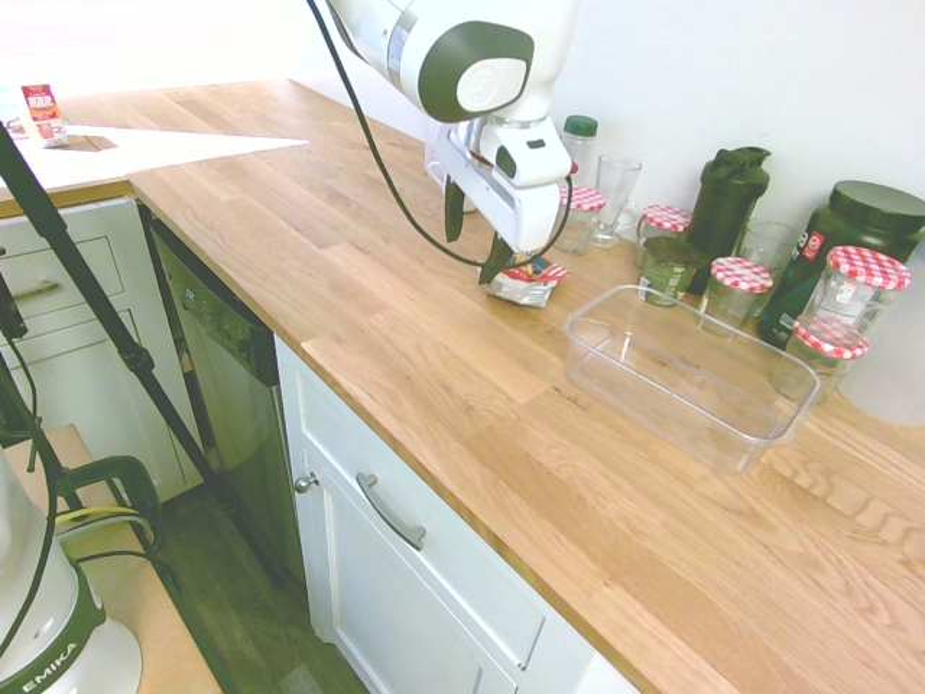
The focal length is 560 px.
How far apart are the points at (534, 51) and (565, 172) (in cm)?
12.3
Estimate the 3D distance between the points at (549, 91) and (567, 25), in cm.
6.3
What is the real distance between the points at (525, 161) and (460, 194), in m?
0.164
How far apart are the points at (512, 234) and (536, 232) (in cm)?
2.8
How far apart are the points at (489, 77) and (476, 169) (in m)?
0.166
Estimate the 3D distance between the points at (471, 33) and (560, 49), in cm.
10.7
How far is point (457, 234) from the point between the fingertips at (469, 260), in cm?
4.1
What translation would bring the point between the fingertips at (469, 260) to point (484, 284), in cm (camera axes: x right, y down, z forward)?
1.9, 3.3, -3.0
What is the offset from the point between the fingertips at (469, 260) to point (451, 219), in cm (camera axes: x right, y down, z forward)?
-2.2, -5.1, -1.6
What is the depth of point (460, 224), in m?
0.728
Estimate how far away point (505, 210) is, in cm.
59.3
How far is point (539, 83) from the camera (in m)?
0.512
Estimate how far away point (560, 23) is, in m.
0.476
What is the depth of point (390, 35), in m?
0.456
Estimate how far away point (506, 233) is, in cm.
60.3
